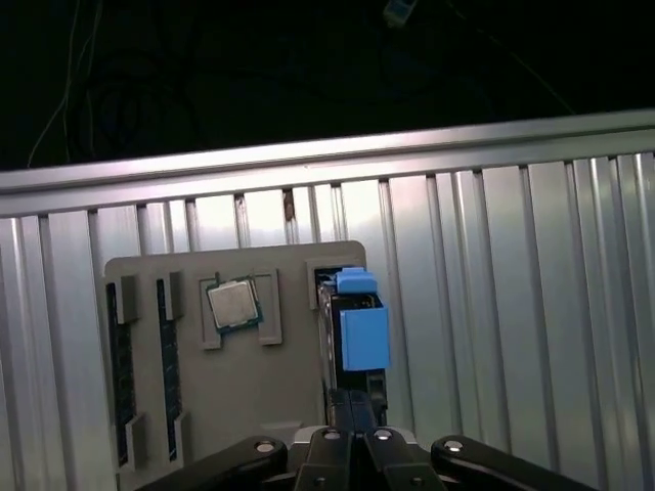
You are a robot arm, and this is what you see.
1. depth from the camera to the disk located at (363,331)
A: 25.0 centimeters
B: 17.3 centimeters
B
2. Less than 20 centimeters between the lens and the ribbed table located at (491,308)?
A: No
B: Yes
A
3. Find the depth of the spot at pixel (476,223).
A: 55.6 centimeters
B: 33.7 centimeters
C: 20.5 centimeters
B
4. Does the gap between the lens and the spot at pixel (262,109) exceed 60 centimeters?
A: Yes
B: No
A
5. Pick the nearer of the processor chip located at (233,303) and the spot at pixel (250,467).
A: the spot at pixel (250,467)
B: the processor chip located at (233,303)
A
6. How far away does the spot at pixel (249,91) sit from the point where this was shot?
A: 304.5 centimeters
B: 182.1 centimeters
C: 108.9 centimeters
C
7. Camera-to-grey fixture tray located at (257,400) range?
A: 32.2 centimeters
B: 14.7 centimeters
A
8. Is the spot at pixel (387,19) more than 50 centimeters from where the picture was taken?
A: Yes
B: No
A
